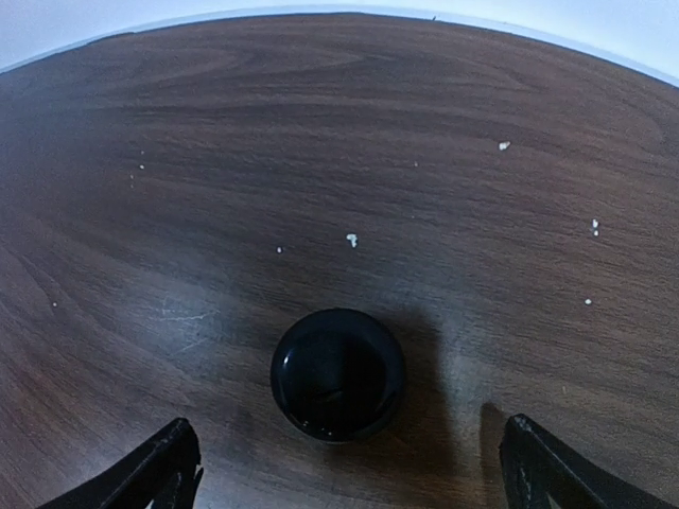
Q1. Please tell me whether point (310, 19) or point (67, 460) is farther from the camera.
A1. point (310, 19)

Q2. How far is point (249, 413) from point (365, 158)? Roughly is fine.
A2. about 13 centimeters

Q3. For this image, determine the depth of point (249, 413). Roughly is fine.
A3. about 13 centimeters

